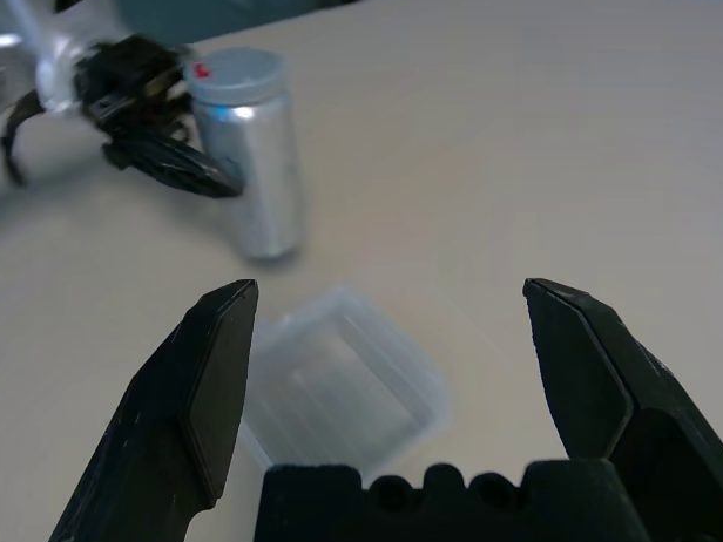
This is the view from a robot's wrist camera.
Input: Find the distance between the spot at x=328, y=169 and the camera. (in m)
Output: About 0.49m.
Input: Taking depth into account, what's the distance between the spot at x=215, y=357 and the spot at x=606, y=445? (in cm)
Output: About 8cm apart.
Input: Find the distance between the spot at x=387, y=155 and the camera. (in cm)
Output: It's 51cm away.
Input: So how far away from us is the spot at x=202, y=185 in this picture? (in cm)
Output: Looks like 31cm.
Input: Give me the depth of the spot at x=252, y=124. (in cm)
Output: Roughly 29cm.
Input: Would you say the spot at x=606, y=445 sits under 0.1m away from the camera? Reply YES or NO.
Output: YES
